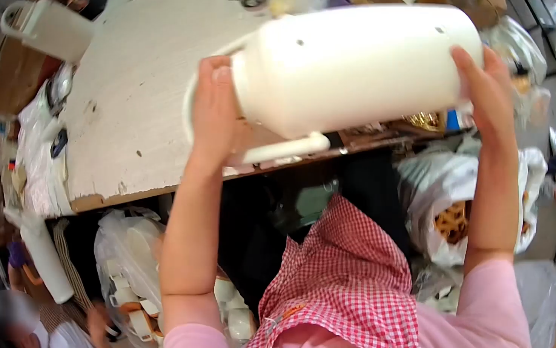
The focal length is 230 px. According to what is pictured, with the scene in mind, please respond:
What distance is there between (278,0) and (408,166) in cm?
78.2

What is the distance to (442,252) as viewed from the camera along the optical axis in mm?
544

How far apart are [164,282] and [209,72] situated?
0.950 feet

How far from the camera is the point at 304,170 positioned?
1077 mm

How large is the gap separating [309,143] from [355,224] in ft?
1.059

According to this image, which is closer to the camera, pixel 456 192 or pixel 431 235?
pixel 456 192

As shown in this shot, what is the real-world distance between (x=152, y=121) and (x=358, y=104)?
1.514ft

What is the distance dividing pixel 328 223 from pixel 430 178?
41.5 cm

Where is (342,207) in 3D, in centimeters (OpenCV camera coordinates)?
(15.9, 8.5, 56.0)

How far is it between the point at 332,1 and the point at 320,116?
1.007 feet

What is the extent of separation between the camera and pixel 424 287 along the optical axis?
1.709 feet

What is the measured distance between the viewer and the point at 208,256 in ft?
0.962

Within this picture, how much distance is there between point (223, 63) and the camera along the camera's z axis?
247 mm

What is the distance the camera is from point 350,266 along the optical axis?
1.498 feet

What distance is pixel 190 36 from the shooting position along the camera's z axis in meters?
0.475

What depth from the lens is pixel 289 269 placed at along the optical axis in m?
0.494

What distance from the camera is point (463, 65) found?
18.4 cm

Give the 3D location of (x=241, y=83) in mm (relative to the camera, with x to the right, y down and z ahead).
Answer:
(-41, -96, 235)

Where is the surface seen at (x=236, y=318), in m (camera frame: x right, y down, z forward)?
(-0.126, 0.397, 0.547)
